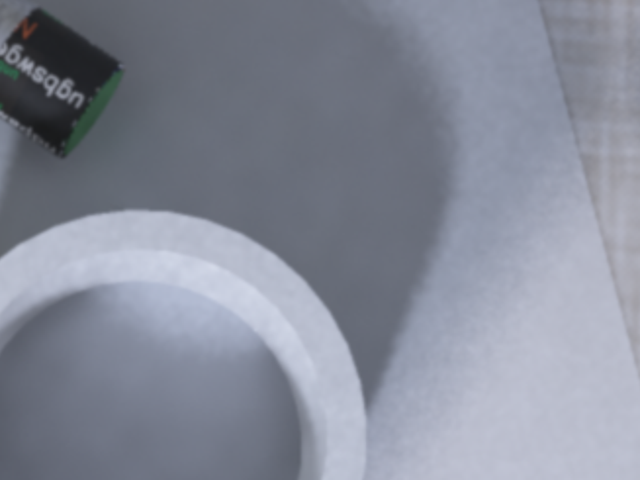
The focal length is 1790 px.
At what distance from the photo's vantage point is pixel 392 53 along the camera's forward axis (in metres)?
0.430

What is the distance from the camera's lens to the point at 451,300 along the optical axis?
0.422 m

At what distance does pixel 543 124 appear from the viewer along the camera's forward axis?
43.2cm

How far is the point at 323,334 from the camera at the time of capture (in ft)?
1.210
